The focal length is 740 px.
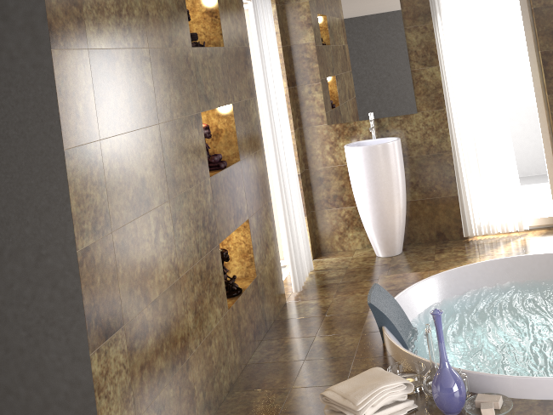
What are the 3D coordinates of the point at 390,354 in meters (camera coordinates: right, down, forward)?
(0.57, 0.70, 3.92)

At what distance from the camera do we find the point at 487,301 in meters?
4.51

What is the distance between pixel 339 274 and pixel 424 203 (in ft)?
3.25

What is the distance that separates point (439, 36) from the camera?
5868 millimetres

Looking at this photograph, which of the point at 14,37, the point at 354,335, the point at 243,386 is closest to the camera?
the point at 14,37

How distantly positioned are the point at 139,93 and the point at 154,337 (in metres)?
1.02

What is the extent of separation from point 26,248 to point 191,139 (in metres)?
1.28

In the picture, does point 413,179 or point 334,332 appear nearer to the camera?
point 334,332

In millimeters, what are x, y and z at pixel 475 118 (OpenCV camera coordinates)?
(1617, -704, 5951)

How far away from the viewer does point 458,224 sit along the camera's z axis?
20.4 ft

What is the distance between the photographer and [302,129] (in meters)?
6.35

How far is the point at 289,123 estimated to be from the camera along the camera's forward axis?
6.15 metres

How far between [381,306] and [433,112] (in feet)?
8.00

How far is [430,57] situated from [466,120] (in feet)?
1.93

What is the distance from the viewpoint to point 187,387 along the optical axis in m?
3.61

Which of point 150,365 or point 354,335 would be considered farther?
point 354,335

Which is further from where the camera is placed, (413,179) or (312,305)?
(413,179)

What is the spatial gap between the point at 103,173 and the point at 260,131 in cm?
233

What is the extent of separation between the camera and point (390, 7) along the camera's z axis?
5.94 m

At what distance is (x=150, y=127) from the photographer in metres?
3.37

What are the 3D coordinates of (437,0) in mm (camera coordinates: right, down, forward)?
(1328, -1665, 5813)

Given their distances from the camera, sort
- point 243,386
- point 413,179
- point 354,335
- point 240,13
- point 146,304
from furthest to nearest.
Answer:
point 413,179 → point 240,13 → point 354,335 → point 243,386 → point 146,304

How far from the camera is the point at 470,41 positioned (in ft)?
19.1
